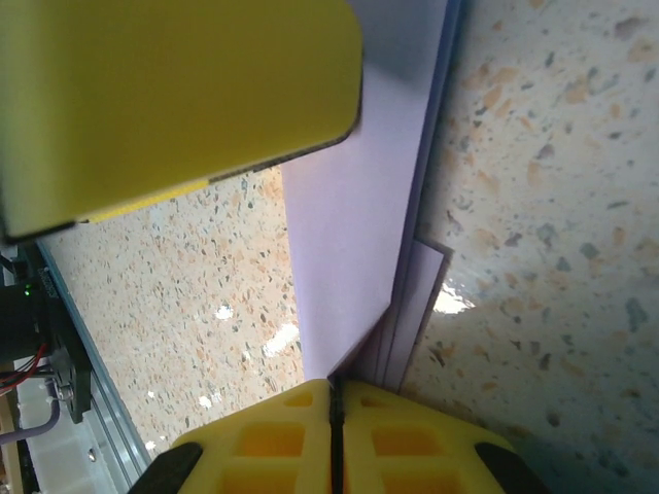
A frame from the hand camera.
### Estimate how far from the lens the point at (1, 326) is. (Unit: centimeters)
Approx. 30.3 centimeters.

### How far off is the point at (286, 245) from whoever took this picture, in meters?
Approx. 0.105 meters.

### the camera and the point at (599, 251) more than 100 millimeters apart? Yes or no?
No.

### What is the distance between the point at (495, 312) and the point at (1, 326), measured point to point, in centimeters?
Approx. 36.7 centimeters.

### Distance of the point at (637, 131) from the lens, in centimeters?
Approx. 5.0 centimeters.

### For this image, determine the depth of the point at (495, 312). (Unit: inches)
Approx. 2.6 inches.

